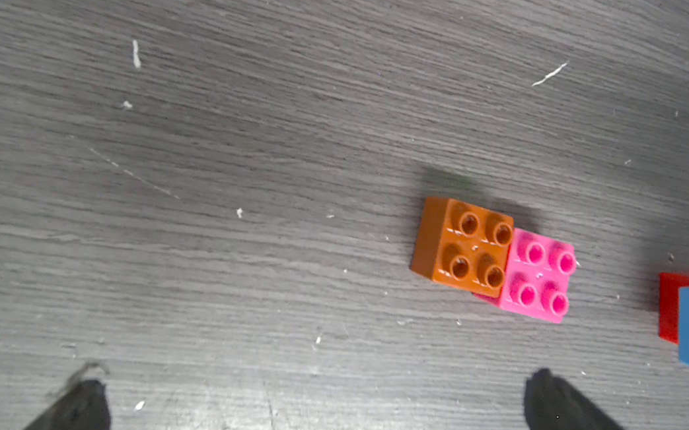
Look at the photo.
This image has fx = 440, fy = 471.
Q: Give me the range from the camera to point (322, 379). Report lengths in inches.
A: 7.3
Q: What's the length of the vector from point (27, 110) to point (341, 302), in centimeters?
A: 13.3
